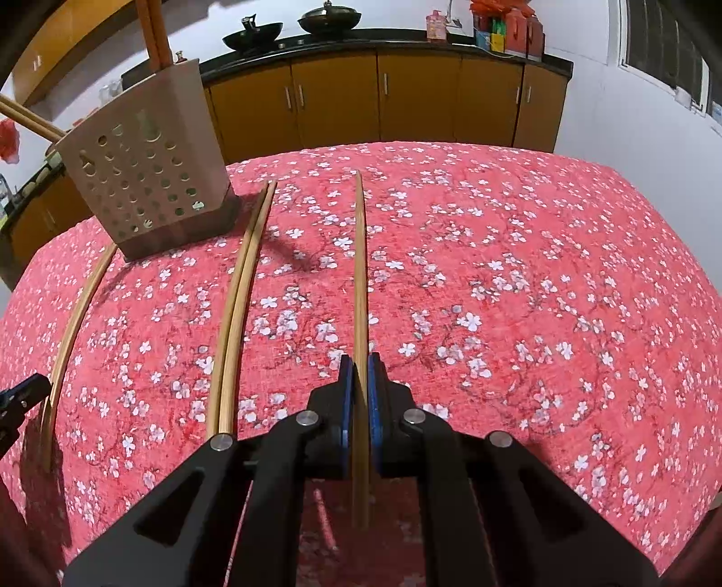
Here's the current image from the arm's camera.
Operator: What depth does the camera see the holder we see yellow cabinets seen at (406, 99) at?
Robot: 105.9cm
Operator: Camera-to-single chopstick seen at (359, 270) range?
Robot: 16.5cm
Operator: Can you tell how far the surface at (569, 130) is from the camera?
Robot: 109.2cm
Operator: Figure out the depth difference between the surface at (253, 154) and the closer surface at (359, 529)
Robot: 107.7cm
